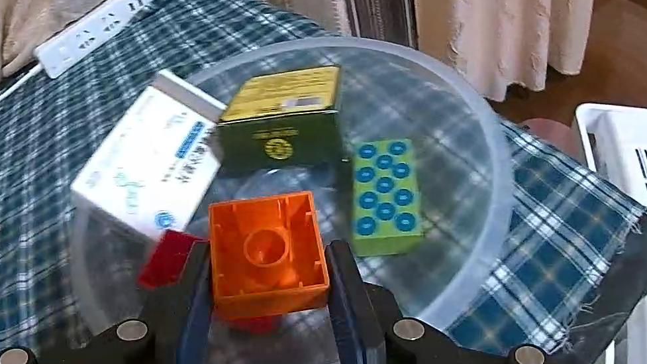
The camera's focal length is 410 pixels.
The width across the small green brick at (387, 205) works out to thirty-one millimetres.
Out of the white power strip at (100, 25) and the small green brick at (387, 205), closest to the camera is the small green brick.
